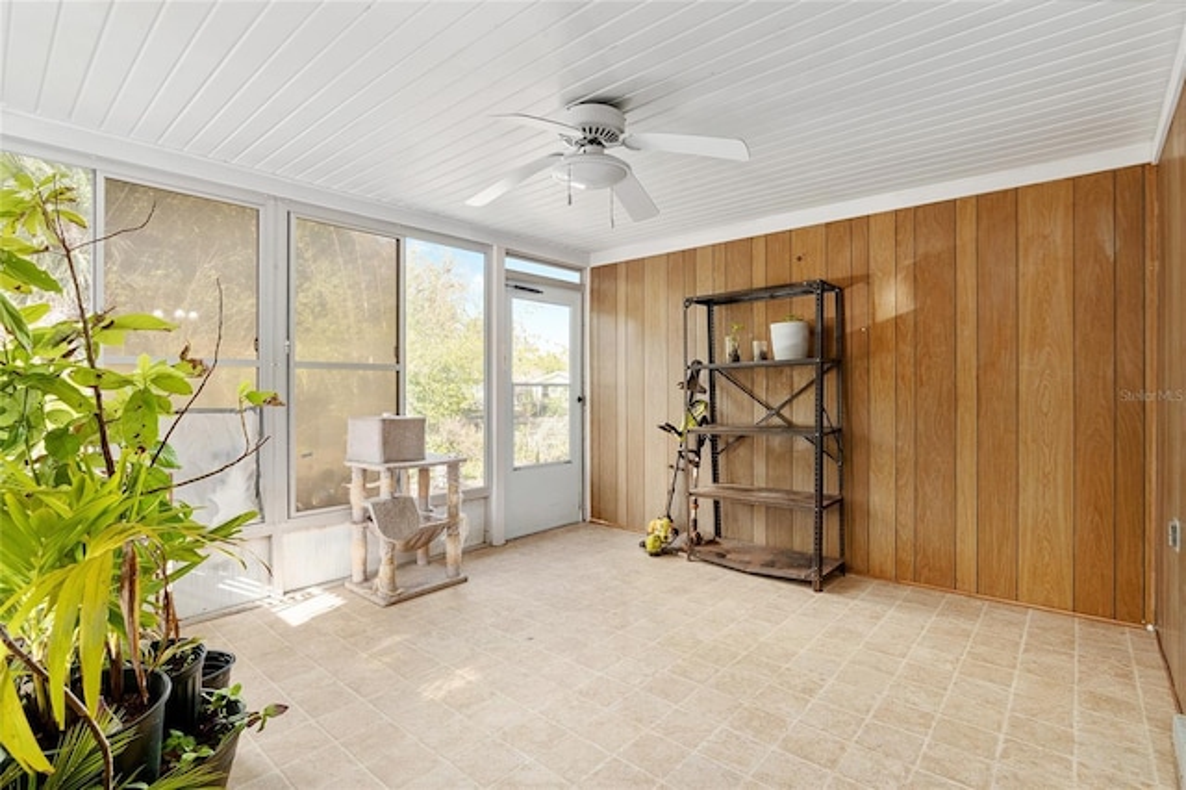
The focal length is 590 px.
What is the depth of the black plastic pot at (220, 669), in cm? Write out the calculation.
Endpoints: (218, 649), (218, 689)
True size ≈ 12.4 cm
Size in the image = 689 − 649 = 40 px
Depth = focal length × true size / size in the image = 590 × 12.4 / 40 = 182.9 cm
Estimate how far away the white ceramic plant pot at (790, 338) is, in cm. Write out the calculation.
Endpoints: (790, 317), (790, 361)
True size ≈ 28.8 cm
Size in the image = 361 − 317 = 44 px
Depth = focal length × true size / size in the image = 590 × 28.8 / 44 = 386.2 cm
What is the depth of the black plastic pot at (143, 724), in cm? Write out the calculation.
Endpoints: (146, 670), (133, 779)
True size ≈ 22.1 cm
Size in the image = √((146 − 133)² + (779 − 670)²) = 110 px
Depth = focal length × true size / size in the image = 590 × 22.1 / 110 = 118.5 cm
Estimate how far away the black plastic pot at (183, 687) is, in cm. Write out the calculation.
Endpoints: (195, 644), (187, 732)
True size ≈ 21.6 cm
Size in the image = √((195 − 187)² + (732 − 644)²) = 88 px
Depth = focal length × true size / size in the image = 590 × 21.6 / 88 = 144.8 cm
